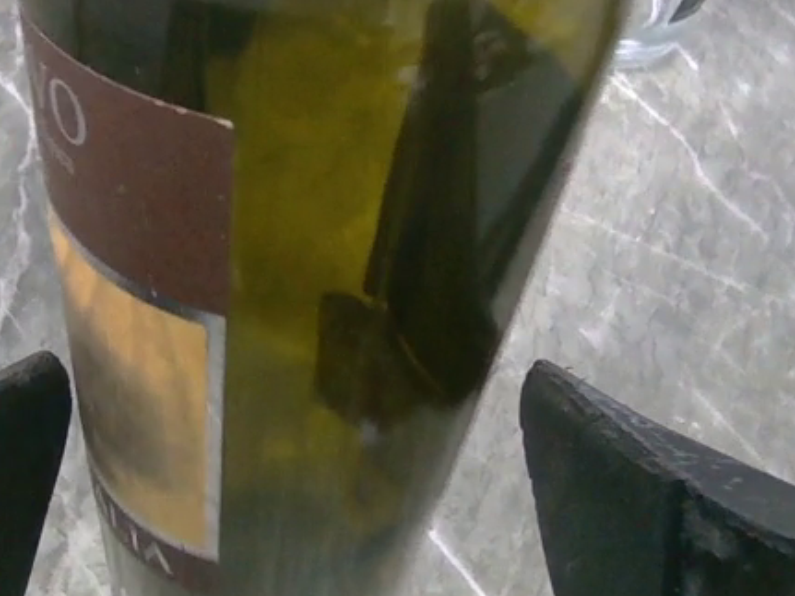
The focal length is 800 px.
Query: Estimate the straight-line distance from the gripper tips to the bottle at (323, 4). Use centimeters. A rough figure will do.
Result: Distance is 9 centimeters.
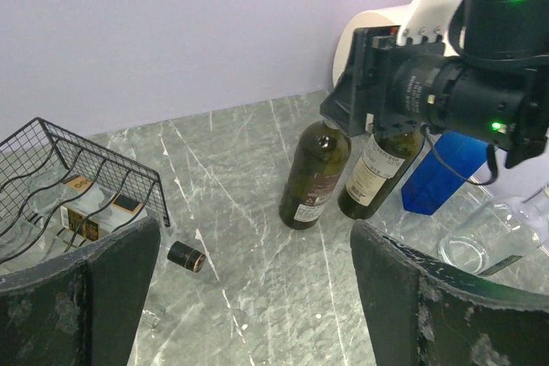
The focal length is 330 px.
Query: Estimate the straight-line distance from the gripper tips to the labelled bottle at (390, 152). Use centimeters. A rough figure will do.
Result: Distance is 38 centimeters.
